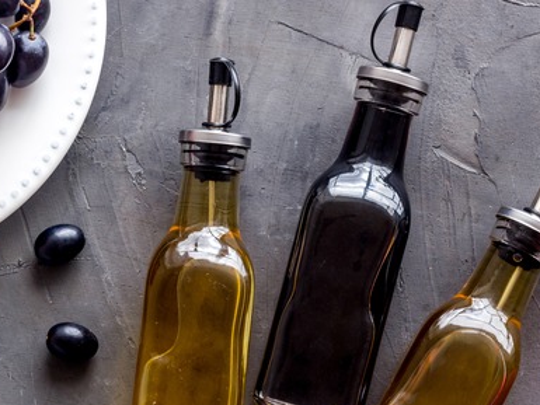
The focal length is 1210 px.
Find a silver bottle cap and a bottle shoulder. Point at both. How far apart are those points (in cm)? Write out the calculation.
Silver bottle cap: at (218, 125), depth ≈ 54.7 cm
Bottle shoulder: at (361, 188), depth ≈ 53.7 cm
Gap in the image plane ≈ 7.0 cm
Depth gap = 54.7 - 53.7 = 1.0 cm
Distance = √(gap in the image plane² + depth gap²) = √(7.0² + 1.0²) = 7.1 cm
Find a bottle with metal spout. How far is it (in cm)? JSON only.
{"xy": [197, 318], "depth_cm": 55.4}
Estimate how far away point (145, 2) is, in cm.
58.9
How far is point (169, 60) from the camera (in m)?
0.589
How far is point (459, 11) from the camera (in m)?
0.587
